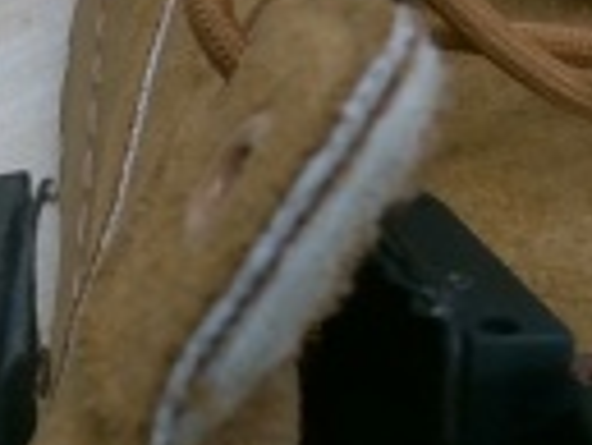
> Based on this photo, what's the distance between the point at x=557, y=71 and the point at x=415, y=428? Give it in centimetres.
6.0 cm
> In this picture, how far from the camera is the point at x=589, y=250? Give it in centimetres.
13.3 cm
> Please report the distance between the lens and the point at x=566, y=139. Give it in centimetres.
14.6 cm
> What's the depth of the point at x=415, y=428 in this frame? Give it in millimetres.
84 mm
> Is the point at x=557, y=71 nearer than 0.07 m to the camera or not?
no
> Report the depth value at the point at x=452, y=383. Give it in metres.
0.079 m
